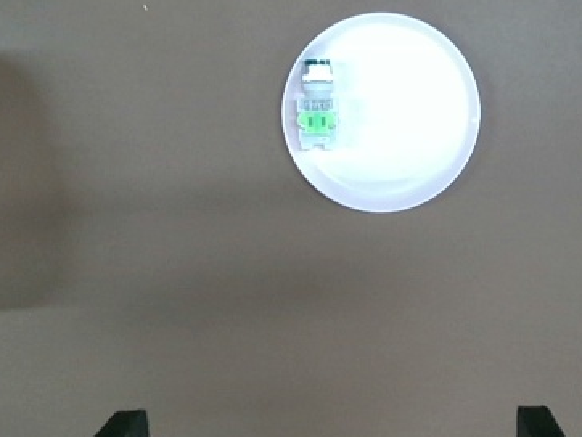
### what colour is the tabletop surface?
Greyish brown

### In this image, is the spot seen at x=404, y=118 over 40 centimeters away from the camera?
Yes

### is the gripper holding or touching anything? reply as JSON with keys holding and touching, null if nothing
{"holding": null, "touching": null}

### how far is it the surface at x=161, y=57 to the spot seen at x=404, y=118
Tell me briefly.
Best guess: 24 centimeters.

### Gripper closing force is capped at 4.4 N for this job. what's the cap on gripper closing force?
The gripper closing force is capped at 4.4 N.

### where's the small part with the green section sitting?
It's on the round white plate, toward the plate's left edge.

